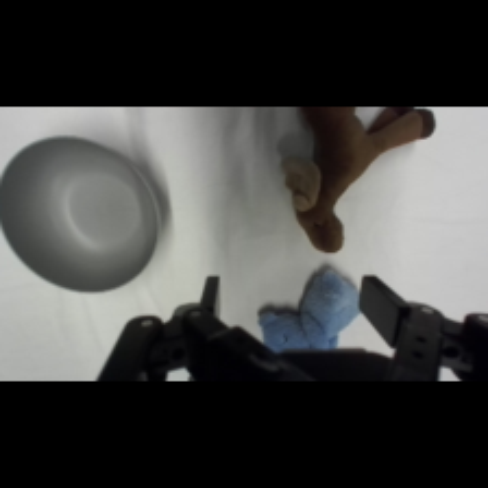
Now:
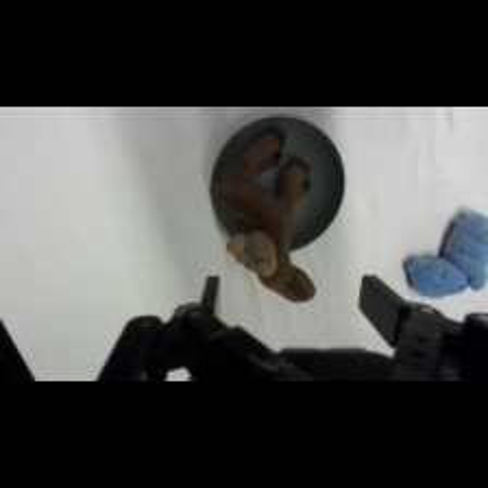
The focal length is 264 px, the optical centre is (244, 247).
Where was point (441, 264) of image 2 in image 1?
[287, 325]
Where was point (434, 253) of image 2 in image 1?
[294, 307]
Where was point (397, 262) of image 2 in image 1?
[253, 311]
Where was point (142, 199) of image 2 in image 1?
out of view
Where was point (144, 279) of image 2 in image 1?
out of view
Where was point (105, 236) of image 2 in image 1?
out of view
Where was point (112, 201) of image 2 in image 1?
out of view
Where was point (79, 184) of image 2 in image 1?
out of view
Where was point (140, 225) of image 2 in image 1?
out of view
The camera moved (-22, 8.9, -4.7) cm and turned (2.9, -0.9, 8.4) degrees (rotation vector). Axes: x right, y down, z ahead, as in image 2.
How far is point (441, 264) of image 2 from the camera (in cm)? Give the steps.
Same point in image 1: (287, 325)
Lens distortion: small
With the camera's turn undone = (287, 325) rotated by (-2.9, 0.9, -8.4) degrees = (304, 332)
Shift in x = 304 − 441 = -137 px
Pixels from centre = 304 − 244 = 60 px
Depth = (focal length × move right − pixels from centre × move ahead) ÷ shift = (264 × (-22) − 60 × (-4.7)) ÷ (-137) = (-5808 − (-282)) ÷ (-137) = -5526 ÷ (-137) = 40.3 cm
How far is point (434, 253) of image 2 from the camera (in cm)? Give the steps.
Same point in image 1: (294, 307)
Lens distortion: small
With the camera's turn undone = (294, 307) rotated by (-2.9, 0.9, -8.4) degrees = (308, 313)
Shift in x = 308 − 434 = -126 px
Pixels from centre = 308 − 244 = 64 px
Depth = (focal length × move right − pixels from centre × move ahead) ÷ shift = (264 × (-22) − 64 × (-4.7)) ÷ (-126) = (-5808 − (-300.8)) ÷ (-126) = -5507.2 ÷ (-126) = 43.7 cm
